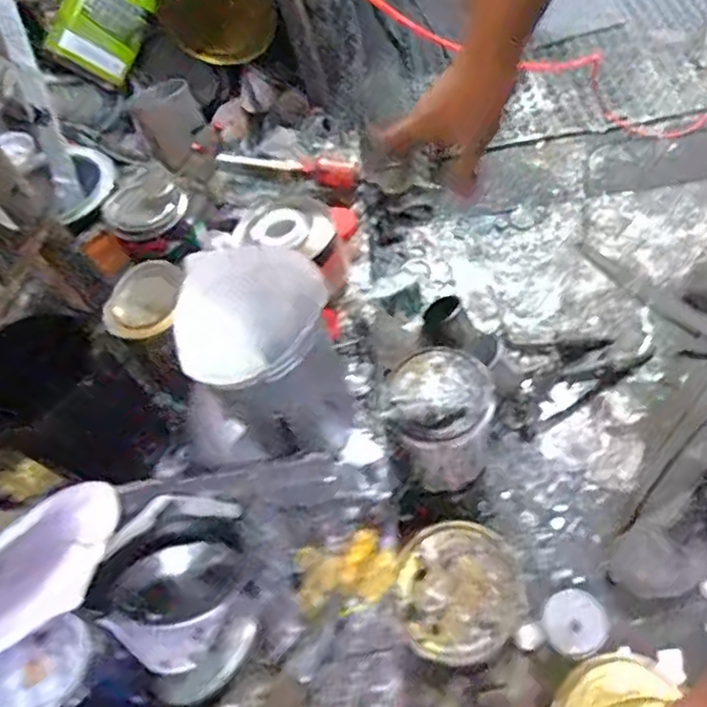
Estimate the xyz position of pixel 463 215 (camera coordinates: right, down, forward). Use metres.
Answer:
(0.249, -0.309, 1.471)

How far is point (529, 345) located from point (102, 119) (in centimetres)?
79.5

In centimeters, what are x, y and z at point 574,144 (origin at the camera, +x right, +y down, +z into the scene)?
(52.5, -49.5, 151.3)

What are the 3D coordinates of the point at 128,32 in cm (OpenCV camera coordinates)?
(-33.3, -48.8, 105.7)

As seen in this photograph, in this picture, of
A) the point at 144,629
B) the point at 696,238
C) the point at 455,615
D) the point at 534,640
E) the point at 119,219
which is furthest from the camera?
the point at 696,238

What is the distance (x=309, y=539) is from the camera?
0.572m

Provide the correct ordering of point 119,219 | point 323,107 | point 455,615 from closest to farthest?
1. point 119,219
2. point 455,615
3. point 323,107

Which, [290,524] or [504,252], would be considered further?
[504,252]

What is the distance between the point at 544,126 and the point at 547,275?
1.471ft

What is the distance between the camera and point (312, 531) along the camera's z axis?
574mm

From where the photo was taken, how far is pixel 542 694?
0.983m

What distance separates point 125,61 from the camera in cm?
107.0

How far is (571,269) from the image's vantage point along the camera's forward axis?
52.45 inches

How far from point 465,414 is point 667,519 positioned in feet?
1.125

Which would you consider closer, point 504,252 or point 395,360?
point 395,360

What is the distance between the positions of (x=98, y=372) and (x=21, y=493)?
0.123 m

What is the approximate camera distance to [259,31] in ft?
3.500

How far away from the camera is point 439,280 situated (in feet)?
4.555

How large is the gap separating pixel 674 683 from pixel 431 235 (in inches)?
36.77

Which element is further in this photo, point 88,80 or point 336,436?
point 88,80

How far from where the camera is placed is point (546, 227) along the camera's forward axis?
4.599ft

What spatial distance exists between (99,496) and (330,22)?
83.5 cm

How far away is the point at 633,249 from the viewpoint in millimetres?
1332
